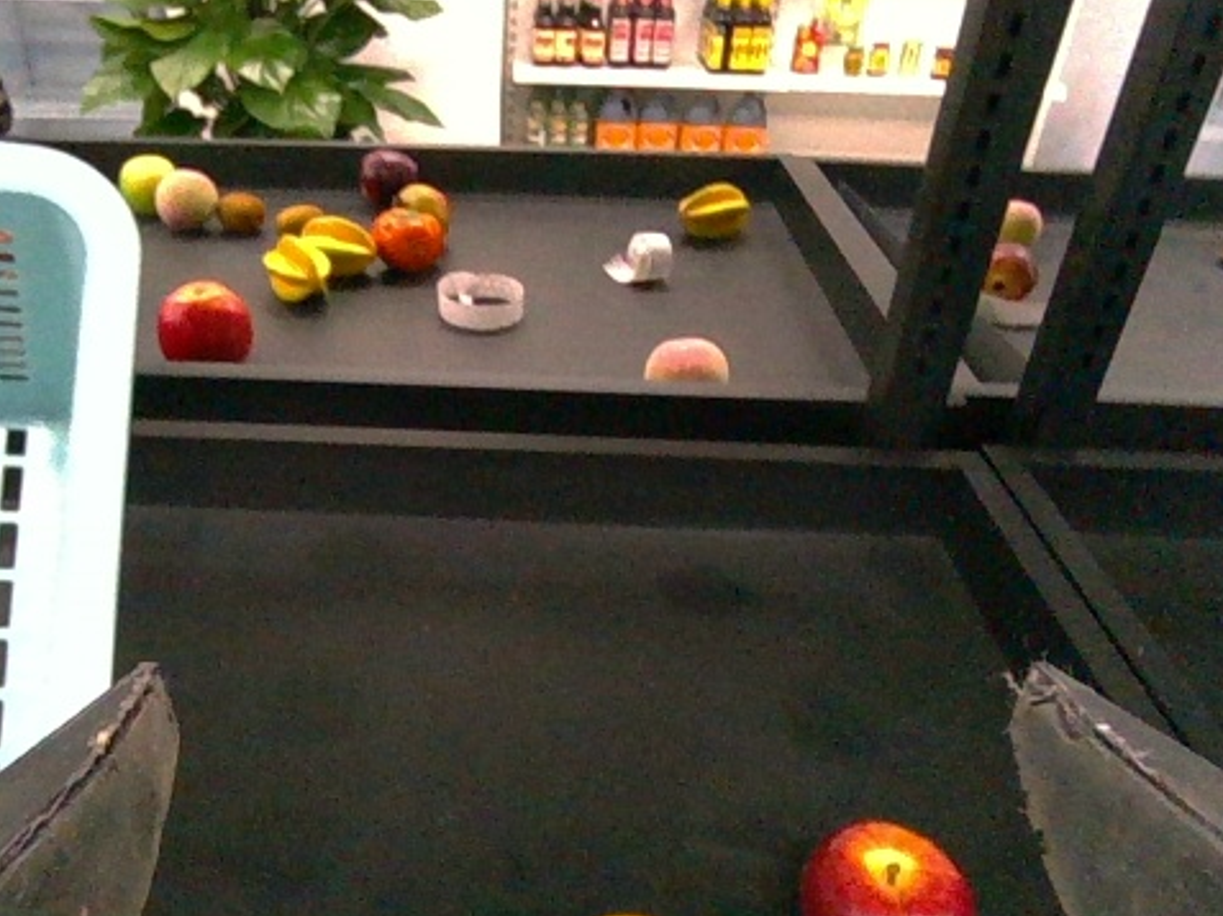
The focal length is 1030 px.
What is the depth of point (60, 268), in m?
0.371
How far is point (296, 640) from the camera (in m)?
0.705
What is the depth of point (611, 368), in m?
1.048
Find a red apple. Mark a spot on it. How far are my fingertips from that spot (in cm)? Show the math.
Where the fingertips would meet: at (571, 691), depth ≈ 10.0 cm
Red apple: at (885, 904), depth ≈ 48.5 cm
Ahead = object depth − fingertip depth = 48.5 − 10.0 = 38.5 cm
Right of the fingertips ≈ 18.1 cm
Down from the fingertips ≈ 18.9 cm
Distance = √(ahead² + right² + down²) = √(38.5² + 18.1² + 18.9²) = 46.6 cm
